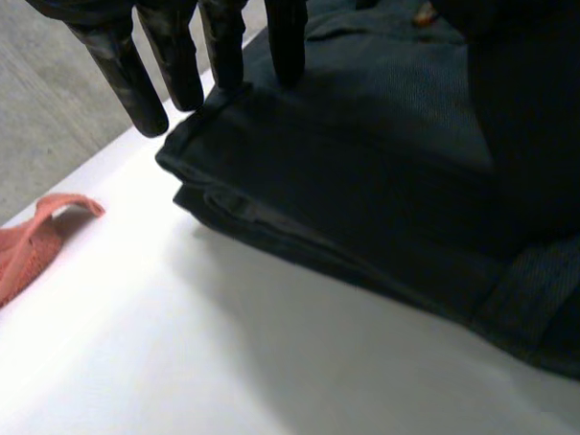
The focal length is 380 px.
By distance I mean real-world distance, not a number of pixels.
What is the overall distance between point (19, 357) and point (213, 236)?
0.125 meters

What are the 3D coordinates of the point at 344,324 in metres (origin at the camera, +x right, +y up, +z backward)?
(0.019, -0.037, -0.129)

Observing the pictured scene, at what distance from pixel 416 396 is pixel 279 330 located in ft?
0.174

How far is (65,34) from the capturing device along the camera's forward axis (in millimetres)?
500

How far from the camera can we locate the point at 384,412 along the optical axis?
0.104m

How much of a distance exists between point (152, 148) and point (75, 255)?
162 millimetres

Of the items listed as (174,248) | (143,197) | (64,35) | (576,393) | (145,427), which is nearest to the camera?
(576,393)

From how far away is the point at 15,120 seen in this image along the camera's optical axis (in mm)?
487

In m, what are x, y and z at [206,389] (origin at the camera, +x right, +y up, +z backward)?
(-0.029, -0.061, -0.133)

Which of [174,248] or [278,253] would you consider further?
[174,248]

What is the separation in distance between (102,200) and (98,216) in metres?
0.037

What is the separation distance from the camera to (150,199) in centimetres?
28.8

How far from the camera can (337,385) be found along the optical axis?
11.4 cm

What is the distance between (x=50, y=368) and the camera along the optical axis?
18.6 cm

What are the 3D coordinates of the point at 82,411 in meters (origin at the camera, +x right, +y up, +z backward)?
(-0.084, -0.079, -0.154)

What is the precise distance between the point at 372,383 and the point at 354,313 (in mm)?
26

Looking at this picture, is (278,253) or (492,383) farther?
(278,253)

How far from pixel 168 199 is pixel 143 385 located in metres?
0.148

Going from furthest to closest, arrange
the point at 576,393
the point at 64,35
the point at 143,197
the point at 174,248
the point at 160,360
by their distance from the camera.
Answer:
the point at 64,35
the point at 143,197
the point at 174,248
the point at 160,360
the point at 576,393

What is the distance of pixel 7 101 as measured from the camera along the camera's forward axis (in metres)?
0.478

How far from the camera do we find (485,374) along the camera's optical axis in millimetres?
101

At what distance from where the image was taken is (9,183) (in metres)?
0.496

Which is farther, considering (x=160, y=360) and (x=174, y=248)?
(x=174, y=248)
